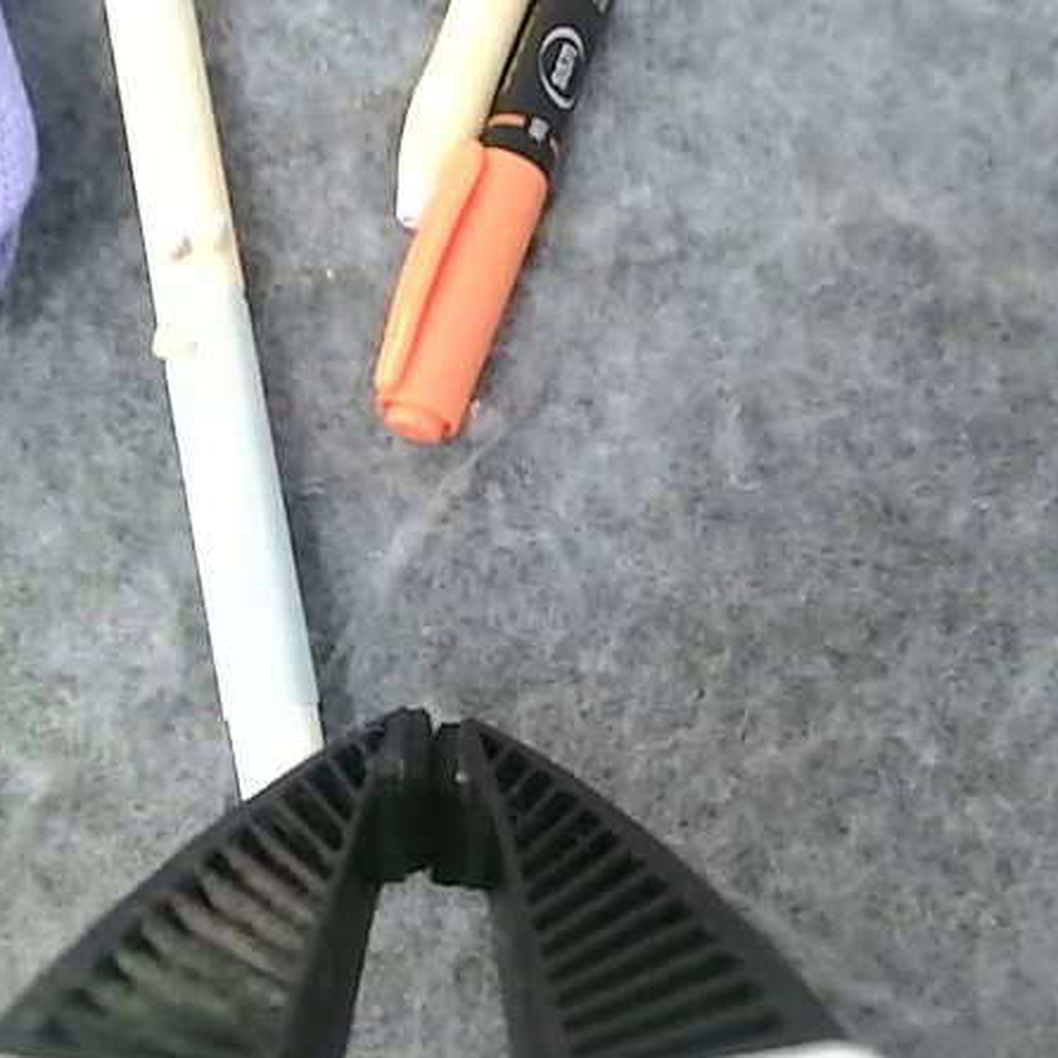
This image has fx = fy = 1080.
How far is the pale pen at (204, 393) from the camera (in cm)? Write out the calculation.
Physical size ≈ 1.2 cm
Edges: (169, 400), (262, 383)
Apparent size = √((262 − 169)² + (400 − 383)²) = 95 px
Distance from the camera = focal length × physical size ÷ apparent size = 1080 × 1.2 ÷ 95 = 13.6 cm
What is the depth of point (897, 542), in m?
0.14
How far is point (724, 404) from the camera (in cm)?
14.7
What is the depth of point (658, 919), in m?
0.10
